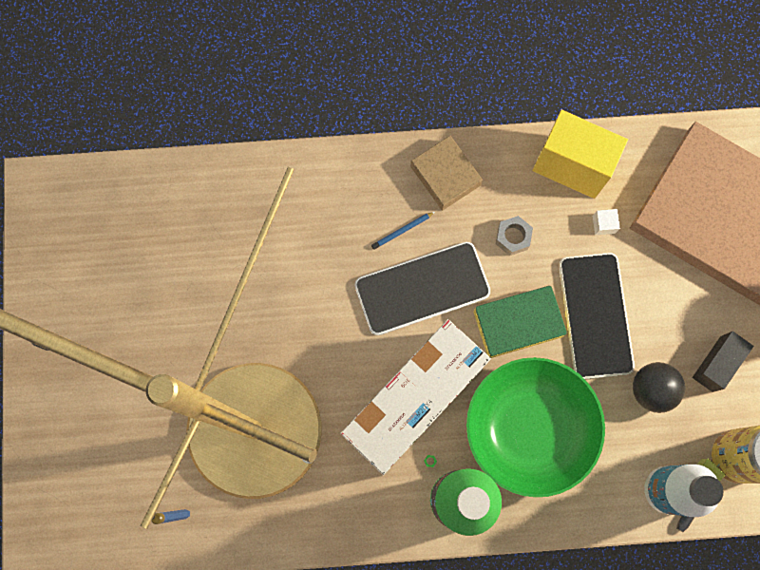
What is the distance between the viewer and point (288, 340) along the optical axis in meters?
1.127

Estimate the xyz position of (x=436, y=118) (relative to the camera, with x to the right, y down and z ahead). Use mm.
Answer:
(123, -364, 2126)

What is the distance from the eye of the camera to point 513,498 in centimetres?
109.2

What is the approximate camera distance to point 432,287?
1.131 meters

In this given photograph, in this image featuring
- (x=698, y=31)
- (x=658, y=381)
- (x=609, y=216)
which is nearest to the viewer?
(x=658, y=381)

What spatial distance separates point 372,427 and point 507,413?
0.178 m

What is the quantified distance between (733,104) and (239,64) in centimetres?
108.8

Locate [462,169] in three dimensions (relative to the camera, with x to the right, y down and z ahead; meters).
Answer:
(0.096, -0.135, 1.143)

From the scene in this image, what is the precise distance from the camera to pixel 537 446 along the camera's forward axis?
1100 mm

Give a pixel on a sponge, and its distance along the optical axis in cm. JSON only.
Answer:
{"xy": [520, 321], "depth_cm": 110.5}

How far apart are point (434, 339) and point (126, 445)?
37.2 cm

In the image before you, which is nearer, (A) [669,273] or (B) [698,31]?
(A) [669,273]

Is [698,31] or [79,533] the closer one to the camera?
[79,533]

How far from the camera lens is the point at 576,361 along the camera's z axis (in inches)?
43.88

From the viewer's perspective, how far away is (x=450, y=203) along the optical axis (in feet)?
3.774

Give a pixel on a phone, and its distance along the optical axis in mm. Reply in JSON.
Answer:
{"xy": [422, 288], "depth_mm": 1131}

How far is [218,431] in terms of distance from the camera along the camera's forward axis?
1092 mm

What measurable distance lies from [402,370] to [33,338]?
1.367 feet

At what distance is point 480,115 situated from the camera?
2.127 meters
